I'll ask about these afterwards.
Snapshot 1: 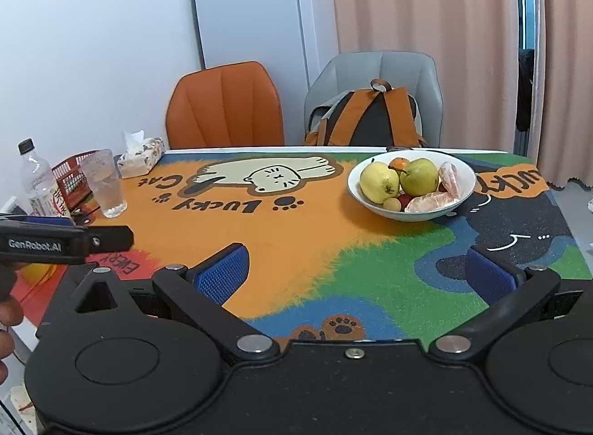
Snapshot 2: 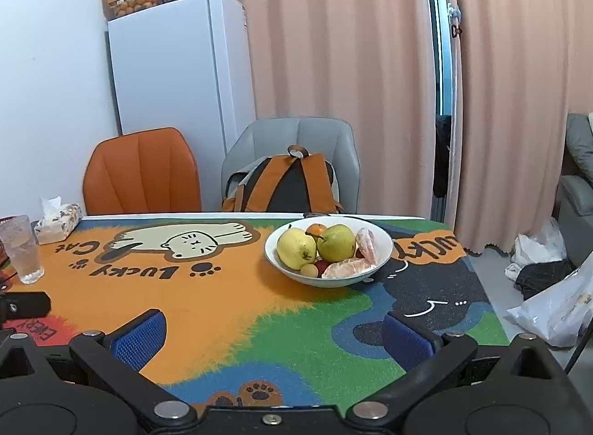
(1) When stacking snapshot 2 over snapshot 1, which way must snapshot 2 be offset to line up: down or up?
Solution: up
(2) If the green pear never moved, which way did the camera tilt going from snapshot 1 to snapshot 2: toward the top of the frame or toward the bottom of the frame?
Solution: toward the top of the frame
